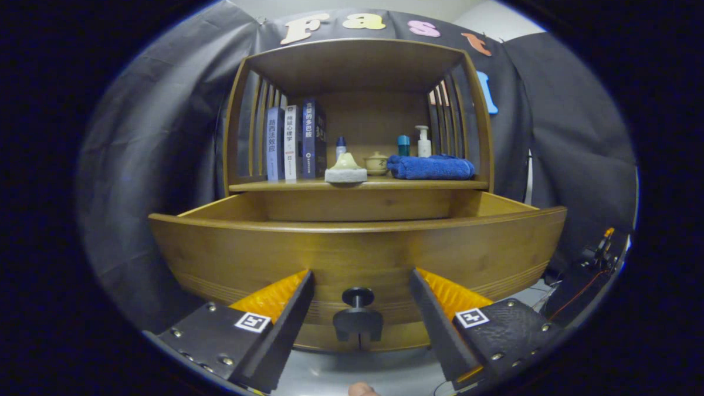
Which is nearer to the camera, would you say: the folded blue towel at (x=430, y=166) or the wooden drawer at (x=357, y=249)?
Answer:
The wooden drawer
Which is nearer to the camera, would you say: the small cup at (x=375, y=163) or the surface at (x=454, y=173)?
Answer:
The surface at (x=454, y=173)
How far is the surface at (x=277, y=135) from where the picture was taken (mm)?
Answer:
488 mm
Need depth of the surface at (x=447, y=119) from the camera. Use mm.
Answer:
473 mm
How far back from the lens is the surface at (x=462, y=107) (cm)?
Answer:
37.9 cm
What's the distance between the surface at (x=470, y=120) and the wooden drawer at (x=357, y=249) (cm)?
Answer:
86.4 cm
